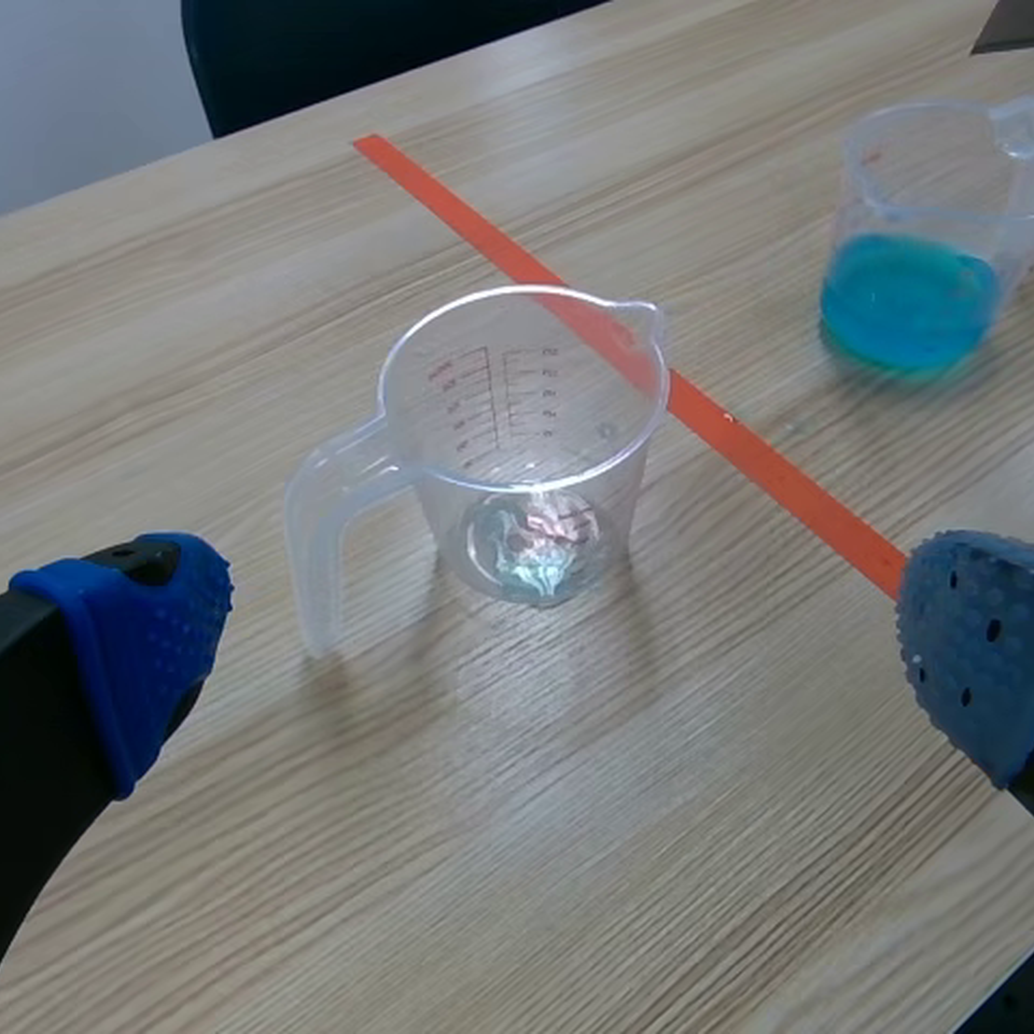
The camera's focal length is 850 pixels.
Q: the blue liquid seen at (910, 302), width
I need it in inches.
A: 2.8 in
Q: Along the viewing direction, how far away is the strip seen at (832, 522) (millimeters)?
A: 340 mm
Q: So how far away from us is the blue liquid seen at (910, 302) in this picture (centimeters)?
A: 36.0 cm
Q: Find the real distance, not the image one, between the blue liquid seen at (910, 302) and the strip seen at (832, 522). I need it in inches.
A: 4.1 in
